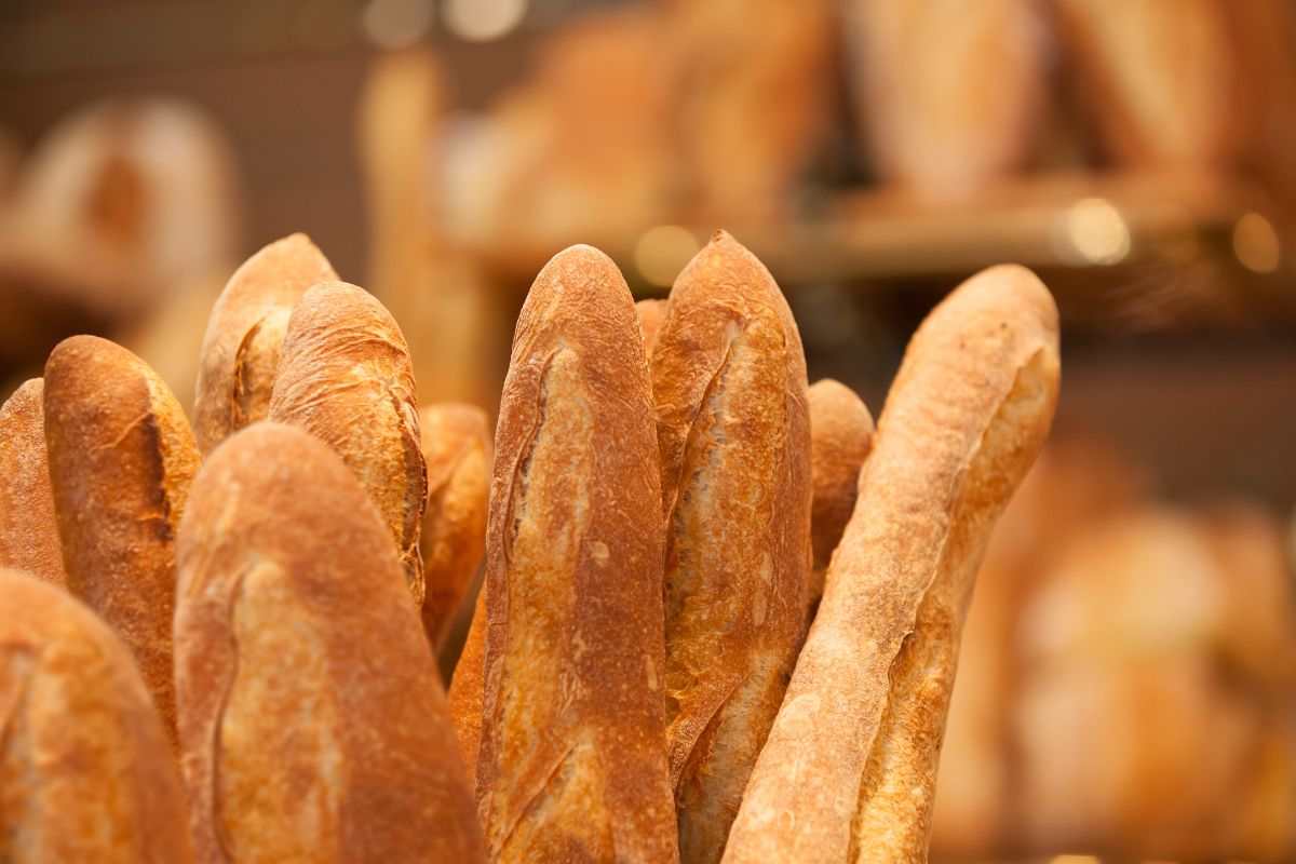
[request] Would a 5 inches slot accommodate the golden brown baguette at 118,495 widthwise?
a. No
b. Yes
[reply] b. Yes
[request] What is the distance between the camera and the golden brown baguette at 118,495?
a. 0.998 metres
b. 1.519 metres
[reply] a. 0.998 metres
